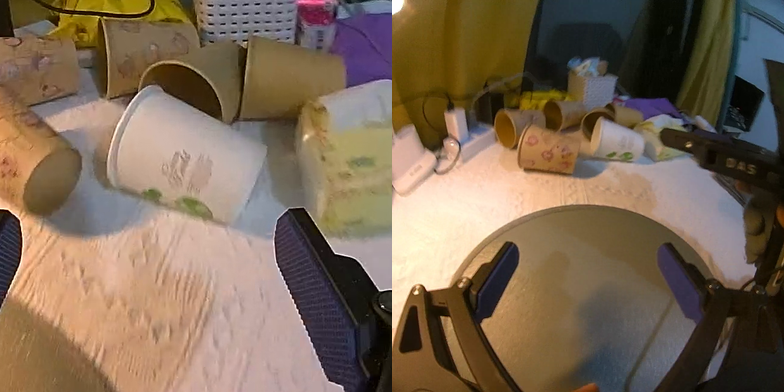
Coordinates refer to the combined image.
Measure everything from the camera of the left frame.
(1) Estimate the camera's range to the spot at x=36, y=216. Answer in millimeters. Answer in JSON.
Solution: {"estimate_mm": 279}
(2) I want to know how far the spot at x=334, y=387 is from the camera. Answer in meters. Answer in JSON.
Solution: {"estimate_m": 0.203}
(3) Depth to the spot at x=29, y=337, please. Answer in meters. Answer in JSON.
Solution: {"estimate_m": 0.216}
